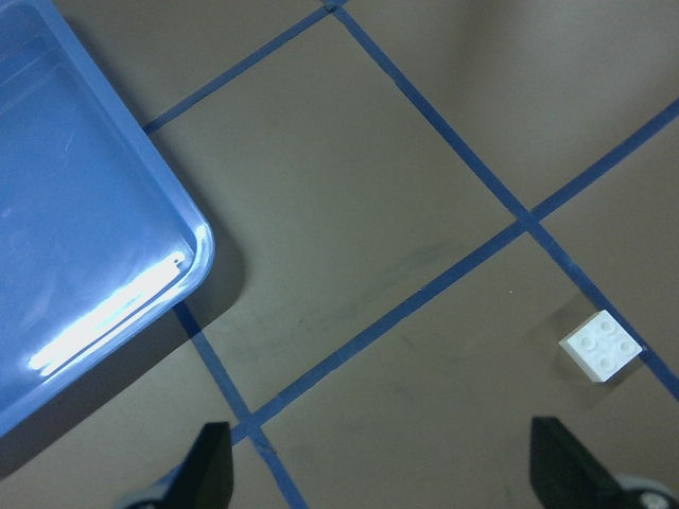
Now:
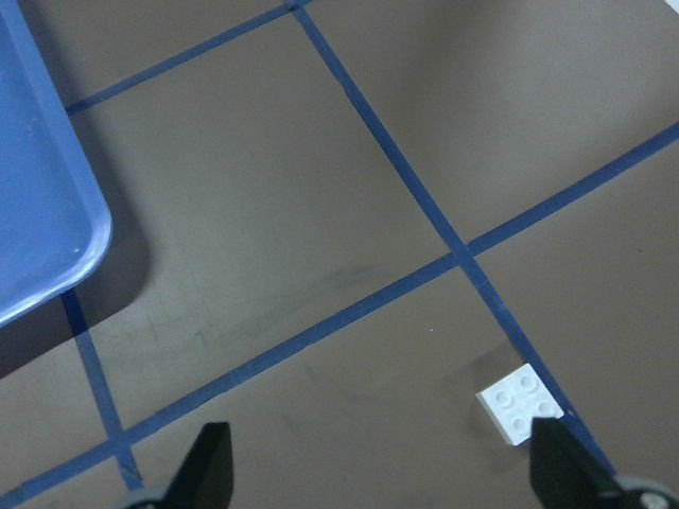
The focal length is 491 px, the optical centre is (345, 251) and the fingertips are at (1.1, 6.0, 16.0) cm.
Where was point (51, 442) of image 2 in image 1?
[188, 432]
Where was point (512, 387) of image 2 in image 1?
[594, 332]
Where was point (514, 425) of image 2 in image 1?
[601, 364]
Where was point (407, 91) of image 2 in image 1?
[453, 75]
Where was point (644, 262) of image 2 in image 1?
out of view
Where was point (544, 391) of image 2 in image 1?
[623, 332]
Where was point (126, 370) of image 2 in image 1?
[244, 361]
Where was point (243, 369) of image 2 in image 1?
[348, 347]
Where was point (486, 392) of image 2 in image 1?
[571, 340]
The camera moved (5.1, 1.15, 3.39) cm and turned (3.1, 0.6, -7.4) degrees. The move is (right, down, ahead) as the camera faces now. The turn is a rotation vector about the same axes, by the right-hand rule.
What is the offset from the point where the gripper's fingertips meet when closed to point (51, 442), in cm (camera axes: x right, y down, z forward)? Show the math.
Match in image 1: (188, 432)
Lens distortion: small
With the camera's turn undone = (188, 432) rotated by (-3.1, -0.6, 7.4) degrees = (155, 441)
Parallax in x = 155 - 51 = 104 px
Pixels from centre = 155 - 345 = -190 px
Depth = (focal length · move right - pixels from centre · move ahead) / parallax = (491 · 5.1 - (-190) · 3.39) / 104 = (2504.1 - (-644.1)) / 104 = 3148.2 / 104 = 30.3 cm
Right of the camera ≈ -18.3 cm
Down from the camera ≈ 11.9 cm
Offset = (right, down, depth) - fingertips = (-18.3, 11.9, 30.3) - (1.1, 6.0, 16.0) = (-19.4, 5.9, 14.3) cm
Between the fingers? no
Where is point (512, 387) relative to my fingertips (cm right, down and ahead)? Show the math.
Match in image 1: (594, 332)
Lens distortion: small
With the camera's turn undone = (594, 332) rotated by (-3.1, -0.6, 7.4) degrees = (576, 390)
Parallax in x = 576 - 512 = 64 px
Pixels from centre = 576 - 345 = 231 px
Depth = (focal length · move right - pixels from centre · move ahead) / parallax = (491 · 5.1 - 231 · 3.39) / 64 = (2504.1 - 783.09) / 64 = 1721.01 / 64 = 26.9 cm
Right of the camera = (x - centre x) · depth / focal length = (512 - 345) · 26.9 / 491 = 9.1 cm
Down from the camera = (y - centre y) · depth / focal length = (387 - 251) · 26.9 / 491 = 7.5 cm
Offset = (right, down, depth) - fingertips = (9.1, 7.5, 26.9) - (1.1, 6.0, 16.0) = (8.0, 1.5, 10.9) cm
Between the fingers? no
